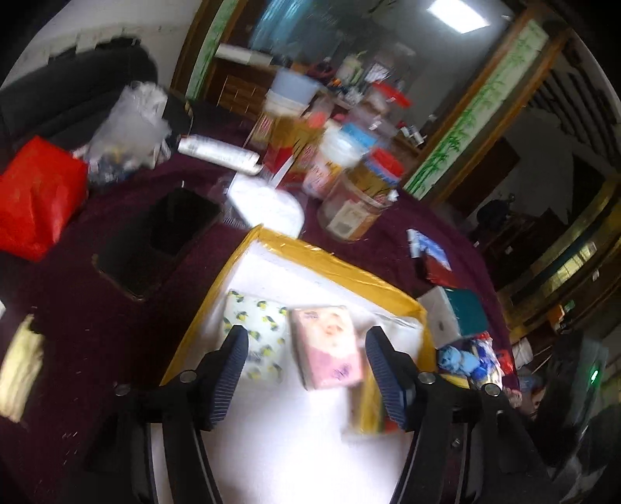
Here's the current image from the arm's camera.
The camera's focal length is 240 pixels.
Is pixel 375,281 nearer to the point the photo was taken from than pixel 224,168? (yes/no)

yes

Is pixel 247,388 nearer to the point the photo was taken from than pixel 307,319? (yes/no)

yes

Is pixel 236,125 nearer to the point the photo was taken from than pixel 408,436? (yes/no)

no

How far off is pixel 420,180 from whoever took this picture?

about 1.253 m

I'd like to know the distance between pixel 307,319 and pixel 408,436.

about 0.173 m

